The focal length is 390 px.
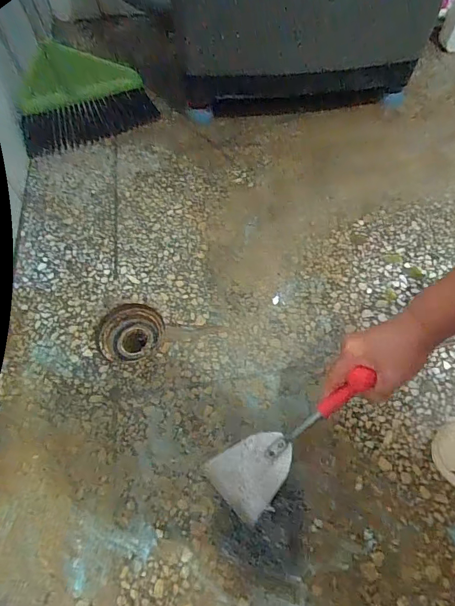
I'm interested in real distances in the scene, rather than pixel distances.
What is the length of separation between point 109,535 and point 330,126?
97.2cm

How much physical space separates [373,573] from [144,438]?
321 millimetres

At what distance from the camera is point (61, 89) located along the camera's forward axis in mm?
809

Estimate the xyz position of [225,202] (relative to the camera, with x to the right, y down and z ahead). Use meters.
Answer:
(-0.004, -0.203, 0.779)

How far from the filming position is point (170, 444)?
1.743 ft

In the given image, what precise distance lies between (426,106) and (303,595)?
1.026 metres

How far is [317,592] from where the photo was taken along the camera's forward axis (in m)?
0.438

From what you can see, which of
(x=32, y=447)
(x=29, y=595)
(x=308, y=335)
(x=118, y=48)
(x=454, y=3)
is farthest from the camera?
(x=118, y=48)

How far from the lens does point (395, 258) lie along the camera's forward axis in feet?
2.263

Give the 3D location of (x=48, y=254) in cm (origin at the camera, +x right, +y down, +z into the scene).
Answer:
(-32.9, -9.0, 71.3)

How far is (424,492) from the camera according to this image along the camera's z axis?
49.0 centimetres

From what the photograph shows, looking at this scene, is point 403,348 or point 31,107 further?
point 31,107

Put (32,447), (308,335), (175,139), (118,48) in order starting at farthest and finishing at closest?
(118,48), (175,139), (308,335), (32,447)

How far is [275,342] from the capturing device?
61.0 cm

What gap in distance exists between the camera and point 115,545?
0.468 meters

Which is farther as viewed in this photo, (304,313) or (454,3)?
(454,3)

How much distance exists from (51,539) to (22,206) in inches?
23.66

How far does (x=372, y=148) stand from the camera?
2.971 ft

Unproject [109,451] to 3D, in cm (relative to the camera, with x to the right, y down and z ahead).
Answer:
(-16.0, 20.2, 52.6)

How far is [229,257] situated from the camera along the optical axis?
70.4cm

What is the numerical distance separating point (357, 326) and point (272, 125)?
0.561 metres

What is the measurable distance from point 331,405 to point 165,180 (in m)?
0.591

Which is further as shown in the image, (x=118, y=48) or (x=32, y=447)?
(x=118, y=48)
